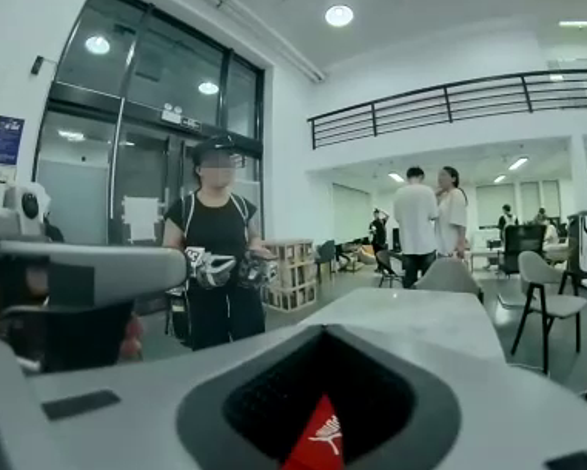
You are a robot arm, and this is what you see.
### What depth would a depth sensor at the camera report for pixel x=304, y=22 in feet?
~10.7 ft.

### Can you estimate how far pixel x=350, y=65 is from pixel x=279, y=211 in feet?
~11.7 ft.

### Need to know the nearer one: pixel x=350, y=65 or pixel x=364, y=11.
Pixel x=364, y=11.

### the depth at pixel x=324, y=102 in feet?
~15.3 ft.

### How far are pixel x=375, y=70 and pixel x=248, y=144 from each other in feet?
~9.9 ft.

